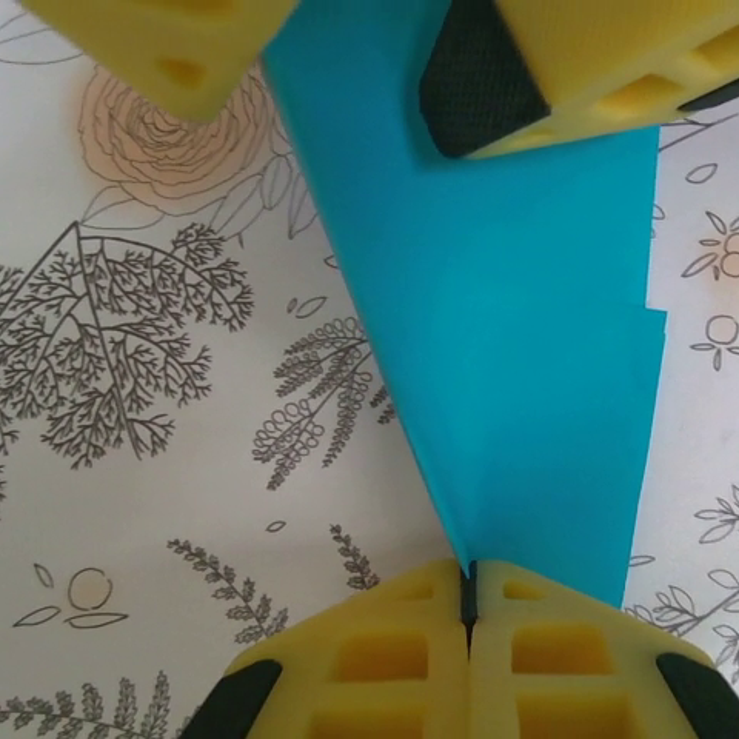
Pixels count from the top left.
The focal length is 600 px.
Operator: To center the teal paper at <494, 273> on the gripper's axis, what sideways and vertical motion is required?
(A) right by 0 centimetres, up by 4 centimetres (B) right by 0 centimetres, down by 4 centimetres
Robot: (A) right by 0 centimetres, up by 4 centimetres
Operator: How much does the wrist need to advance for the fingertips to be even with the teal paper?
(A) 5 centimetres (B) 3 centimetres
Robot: (B) 3 centimetres
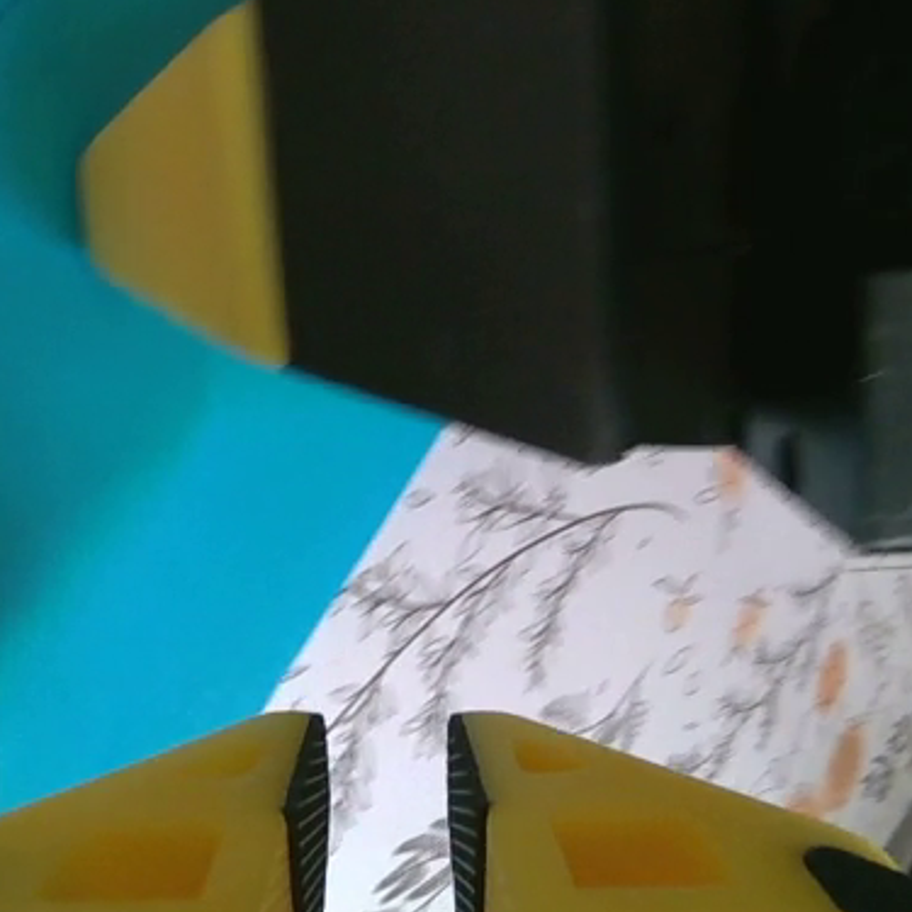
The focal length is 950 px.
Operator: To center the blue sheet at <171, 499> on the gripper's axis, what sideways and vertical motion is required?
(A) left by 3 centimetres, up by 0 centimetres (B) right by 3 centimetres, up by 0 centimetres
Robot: (A) left by 3 centimetres, up by 0 centimetres
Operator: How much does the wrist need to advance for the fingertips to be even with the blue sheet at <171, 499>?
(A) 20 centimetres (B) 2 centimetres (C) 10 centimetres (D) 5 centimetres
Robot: (D) 5 centimetres
